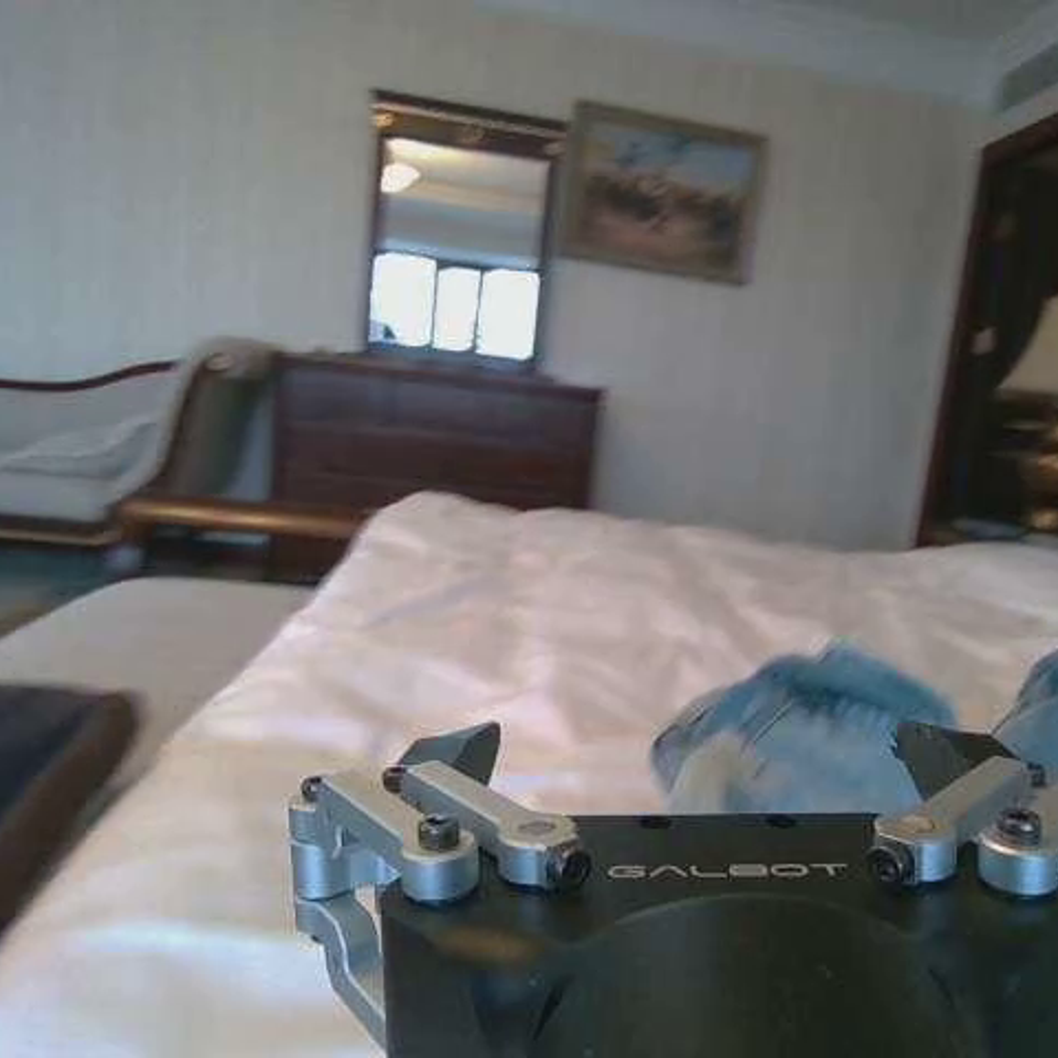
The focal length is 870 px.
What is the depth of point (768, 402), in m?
3.783
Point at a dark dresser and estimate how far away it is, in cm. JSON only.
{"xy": [373, 430], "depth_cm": 305.2}
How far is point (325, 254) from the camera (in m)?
3.335
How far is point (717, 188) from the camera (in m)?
3.561
